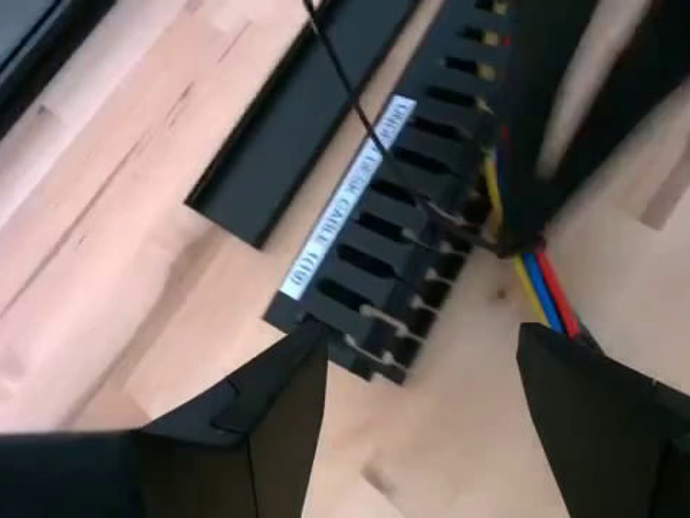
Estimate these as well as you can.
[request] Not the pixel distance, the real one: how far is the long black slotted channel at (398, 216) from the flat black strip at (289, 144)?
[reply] ~4.1 inches
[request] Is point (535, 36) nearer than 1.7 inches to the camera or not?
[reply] No
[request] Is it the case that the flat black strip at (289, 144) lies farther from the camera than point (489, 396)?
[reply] Yes
